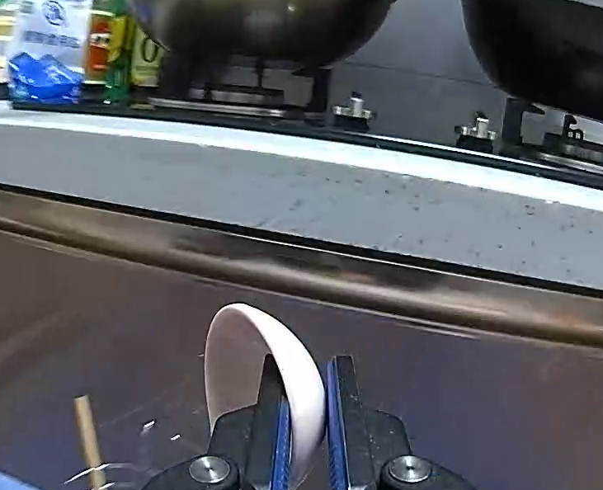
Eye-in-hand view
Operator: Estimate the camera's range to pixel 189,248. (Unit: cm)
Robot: ~28.8 centimetres
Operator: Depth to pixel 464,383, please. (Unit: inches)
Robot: ~10.8 inches
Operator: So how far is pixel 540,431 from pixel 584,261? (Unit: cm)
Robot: ~11.3 centimetres
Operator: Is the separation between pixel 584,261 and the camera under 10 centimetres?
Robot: no
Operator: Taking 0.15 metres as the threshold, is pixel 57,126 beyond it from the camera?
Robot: yes
